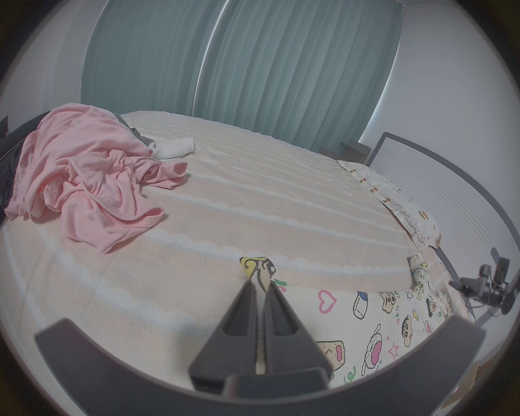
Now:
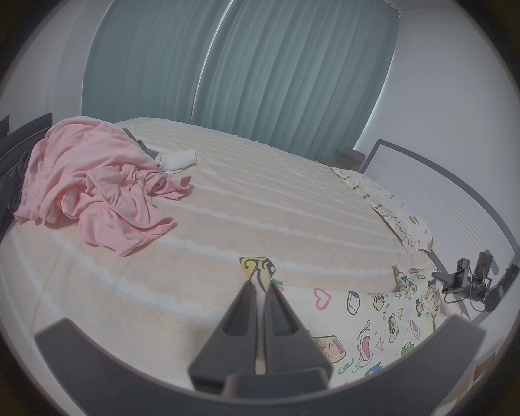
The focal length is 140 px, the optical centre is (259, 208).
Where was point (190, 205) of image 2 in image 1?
[185, 194]
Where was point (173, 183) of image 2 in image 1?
[166, 170]
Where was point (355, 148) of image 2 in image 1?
[360, 141]
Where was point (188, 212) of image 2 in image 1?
[182, 202]
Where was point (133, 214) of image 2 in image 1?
[116, 204]
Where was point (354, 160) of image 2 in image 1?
[360, 153]
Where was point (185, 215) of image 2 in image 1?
[179, 205]
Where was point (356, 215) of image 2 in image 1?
[366, 209]
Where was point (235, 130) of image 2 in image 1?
[236, 123]
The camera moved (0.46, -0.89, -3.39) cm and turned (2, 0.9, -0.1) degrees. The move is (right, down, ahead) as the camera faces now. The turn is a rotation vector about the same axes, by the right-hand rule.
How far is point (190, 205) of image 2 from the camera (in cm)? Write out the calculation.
Same point in image 1: (185, 194)
Lens distortion: too large to triangulate
Estimated depth ≈ 23.4 cm
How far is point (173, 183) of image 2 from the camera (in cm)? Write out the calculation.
Same point in image 1: (166, 170)
Lens distortion: too large to triangulate
Estimated depth ≈ 22.3 cm
